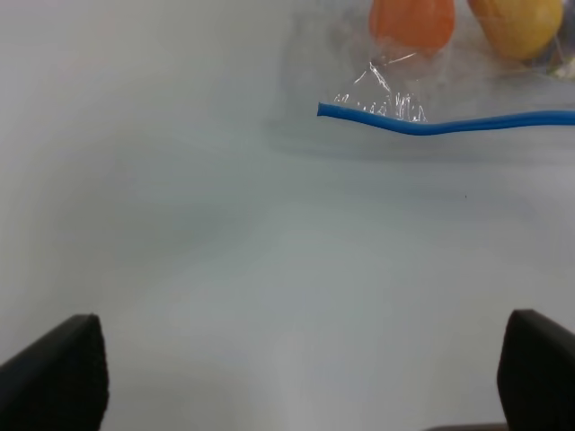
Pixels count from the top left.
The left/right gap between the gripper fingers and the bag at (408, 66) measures 109 millimeters to the right.
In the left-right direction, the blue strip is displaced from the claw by 220 millimeters to the right.
